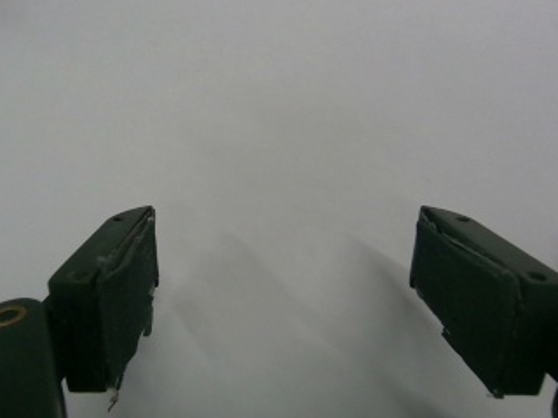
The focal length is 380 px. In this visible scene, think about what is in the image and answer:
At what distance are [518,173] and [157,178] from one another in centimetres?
12.8

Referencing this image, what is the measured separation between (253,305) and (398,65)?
120mm

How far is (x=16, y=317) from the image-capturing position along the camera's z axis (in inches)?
2.26

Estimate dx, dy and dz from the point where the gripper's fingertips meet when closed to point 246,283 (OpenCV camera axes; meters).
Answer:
(-0.011, 0.016, 0.004)

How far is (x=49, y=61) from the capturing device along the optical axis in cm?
16.4

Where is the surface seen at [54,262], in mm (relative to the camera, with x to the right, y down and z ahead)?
(-72, 17, 117)

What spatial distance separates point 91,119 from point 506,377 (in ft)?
0.503

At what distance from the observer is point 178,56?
0.548 feet

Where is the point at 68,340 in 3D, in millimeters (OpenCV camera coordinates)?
(-35, 22, 61)

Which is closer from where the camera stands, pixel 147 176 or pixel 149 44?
pixel 147 176

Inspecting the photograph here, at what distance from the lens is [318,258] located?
0.121 m

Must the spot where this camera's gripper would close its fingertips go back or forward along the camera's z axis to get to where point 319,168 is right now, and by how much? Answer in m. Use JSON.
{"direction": "forward", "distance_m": 0.024}

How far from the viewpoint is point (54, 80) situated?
0.158 meters

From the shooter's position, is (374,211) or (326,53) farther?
(326,53)

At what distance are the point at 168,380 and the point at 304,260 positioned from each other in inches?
2.08

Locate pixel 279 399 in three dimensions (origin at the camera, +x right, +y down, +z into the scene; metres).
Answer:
(0.000, 0.051, 0.102)

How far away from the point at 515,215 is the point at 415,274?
53mm

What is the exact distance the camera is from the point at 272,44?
0.173 m

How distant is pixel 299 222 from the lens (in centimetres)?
12.7

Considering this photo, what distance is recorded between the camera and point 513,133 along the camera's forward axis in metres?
0.148

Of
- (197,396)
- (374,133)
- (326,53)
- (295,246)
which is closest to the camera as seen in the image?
(197,396)

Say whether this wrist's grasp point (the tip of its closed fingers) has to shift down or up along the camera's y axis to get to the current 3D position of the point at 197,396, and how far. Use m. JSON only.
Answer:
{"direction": "down", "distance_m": 0.044}

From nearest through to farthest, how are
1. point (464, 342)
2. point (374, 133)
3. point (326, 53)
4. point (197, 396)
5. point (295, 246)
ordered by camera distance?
point (464, 342) → point (197, 396) → point (295, 246) → point (374, 133) → point (326, 53)

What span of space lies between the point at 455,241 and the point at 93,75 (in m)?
0.155

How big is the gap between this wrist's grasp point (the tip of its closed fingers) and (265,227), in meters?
0.014

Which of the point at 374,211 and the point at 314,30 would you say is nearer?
the point at 374,211

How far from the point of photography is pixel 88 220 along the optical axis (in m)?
0.125
